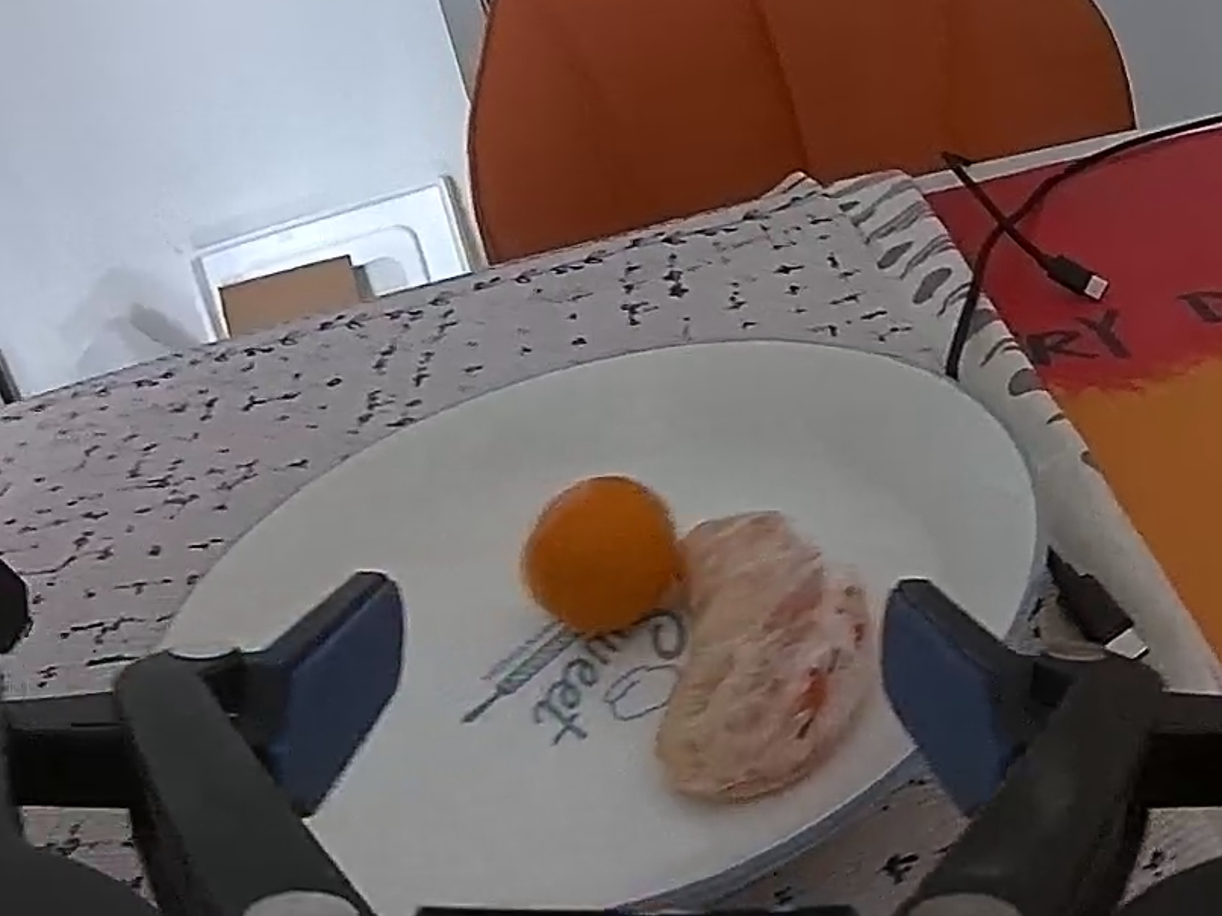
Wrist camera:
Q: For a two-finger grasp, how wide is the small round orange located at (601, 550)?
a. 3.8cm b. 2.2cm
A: a. 3.8cm
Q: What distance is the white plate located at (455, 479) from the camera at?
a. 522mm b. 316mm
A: b. 316mm
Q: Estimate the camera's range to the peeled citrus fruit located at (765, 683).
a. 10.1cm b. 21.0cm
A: b. 21.0cm
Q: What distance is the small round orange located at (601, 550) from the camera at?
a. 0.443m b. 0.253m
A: b. 0.253m
